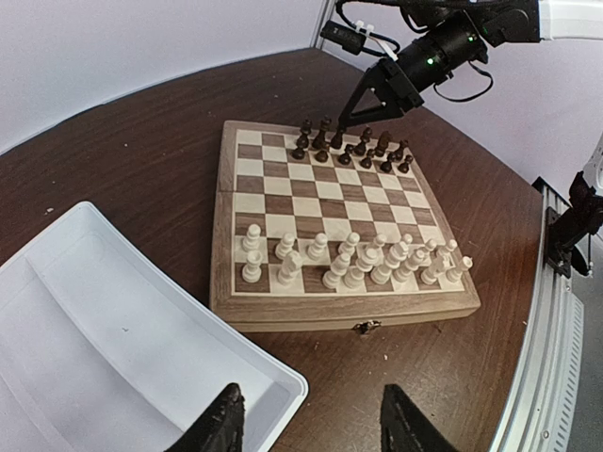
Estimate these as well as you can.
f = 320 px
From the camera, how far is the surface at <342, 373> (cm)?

The depth is 26 cm.

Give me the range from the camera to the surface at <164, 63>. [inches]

Its depth is about 19 in.

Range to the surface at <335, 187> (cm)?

37 cm.

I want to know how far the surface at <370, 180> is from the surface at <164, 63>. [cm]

Roughly 44 cm in a straight line.

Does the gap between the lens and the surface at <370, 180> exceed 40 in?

No.

